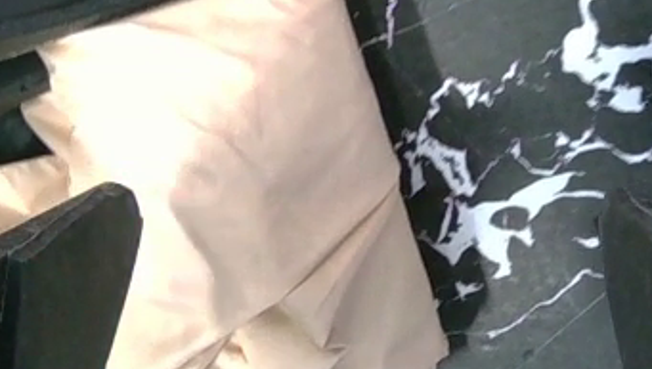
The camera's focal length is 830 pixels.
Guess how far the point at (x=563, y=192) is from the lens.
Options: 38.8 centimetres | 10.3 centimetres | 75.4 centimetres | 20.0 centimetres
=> 20.0 centimetres
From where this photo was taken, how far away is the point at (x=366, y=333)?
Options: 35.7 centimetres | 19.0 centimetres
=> 19.0 centimetres
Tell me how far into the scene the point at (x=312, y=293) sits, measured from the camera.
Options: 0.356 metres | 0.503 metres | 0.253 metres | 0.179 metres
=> 0.179 metres
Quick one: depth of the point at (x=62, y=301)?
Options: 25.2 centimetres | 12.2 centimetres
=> 12.2 centimetres
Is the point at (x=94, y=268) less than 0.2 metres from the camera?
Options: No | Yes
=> Yes
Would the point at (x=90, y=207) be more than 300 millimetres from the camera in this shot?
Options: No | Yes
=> No
